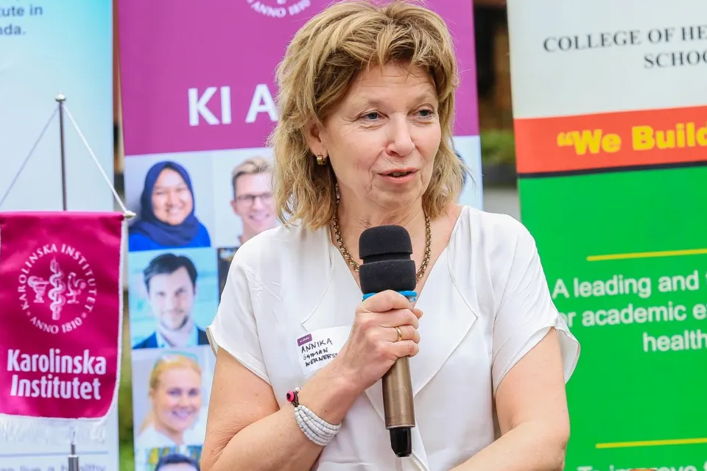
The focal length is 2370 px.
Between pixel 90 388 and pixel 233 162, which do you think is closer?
pixel 90 388

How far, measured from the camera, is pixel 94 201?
766cm

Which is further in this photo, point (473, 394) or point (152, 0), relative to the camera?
point (152, 0)

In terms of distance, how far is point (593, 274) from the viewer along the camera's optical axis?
296 inches

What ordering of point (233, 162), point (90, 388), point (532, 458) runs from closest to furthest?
point (532, 458), point (90, 388), point (233, 162)

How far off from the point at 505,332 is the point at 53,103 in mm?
3877

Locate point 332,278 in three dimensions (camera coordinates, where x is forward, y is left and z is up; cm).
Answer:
(429, 4, -8)

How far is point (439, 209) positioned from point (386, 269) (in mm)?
651

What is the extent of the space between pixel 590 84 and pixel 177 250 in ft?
4.69

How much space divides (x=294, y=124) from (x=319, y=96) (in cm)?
22

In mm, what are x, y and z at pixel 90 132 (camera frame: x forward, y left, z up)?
(7716, 853, 334)

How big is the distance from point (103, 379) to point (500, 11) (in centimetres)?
192

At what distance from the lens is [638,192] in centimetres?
755

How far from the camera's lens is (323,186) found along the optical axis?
4495 mm

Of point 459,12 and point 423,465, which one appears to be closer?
point 423,465

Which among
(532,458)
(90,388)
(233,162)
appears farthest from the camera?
(233,162)

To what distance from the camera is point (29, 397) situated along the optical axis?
648cm

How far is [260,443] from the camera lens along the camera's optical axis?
3912 mm

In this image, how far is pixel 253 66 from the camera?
7739 mm

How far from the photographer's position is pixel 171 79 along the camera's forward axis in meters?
7.72

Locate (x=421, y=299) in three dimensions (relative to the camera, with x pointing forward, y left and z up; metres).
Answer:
(4.20, -0.12, -0.11)

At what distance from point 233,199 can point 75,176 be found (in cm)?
52

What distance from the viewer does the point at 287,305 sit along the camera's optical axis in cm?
423
